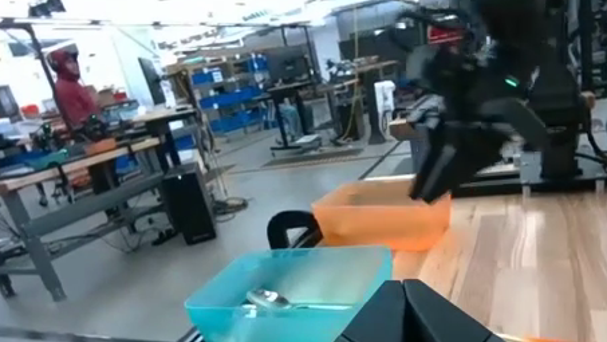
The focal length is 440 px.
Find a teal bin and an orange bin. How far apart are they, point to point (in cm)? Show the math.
Teal bin: pixel (334, 276), depth: about 48.6 cm
Orange bin: pixel (367, 213), depth: about 59.1 cm
Difference in the image plane: about 8.2 cm
Depth difference = 59.1 - 48.6 = 10.5 cm
Distance = sqrt(difference in the image plane^2 + depth difference^2) = sqrt(8.2^2 + 10.5^2) = 13.3 cm
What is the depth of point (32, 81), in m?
4.082
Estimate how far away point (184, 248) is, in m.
3.477
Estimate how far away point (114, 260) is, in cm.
351.5
